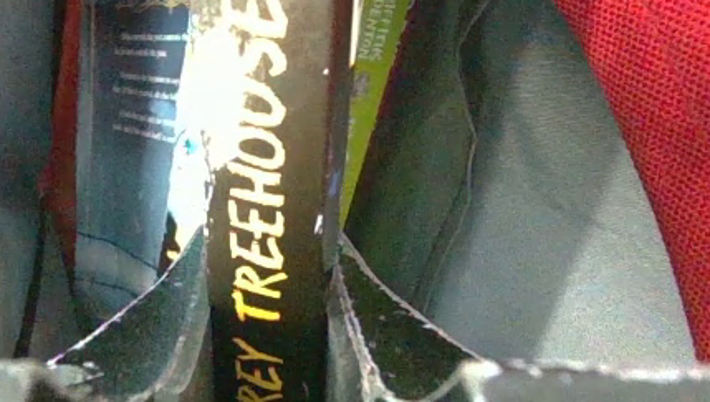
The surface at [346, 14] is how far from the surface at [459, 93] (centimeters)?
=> 16.0
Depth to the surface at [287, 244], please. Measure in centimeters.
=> 8.8
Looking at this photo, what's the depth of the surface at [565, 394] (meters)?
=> 0.035
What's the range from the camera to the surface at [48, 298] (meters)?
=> 0.260
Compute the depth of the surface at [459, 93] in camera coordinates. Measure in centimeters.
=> 22.8
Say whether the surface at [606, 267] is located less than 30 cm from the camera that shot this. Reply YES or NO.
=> YES
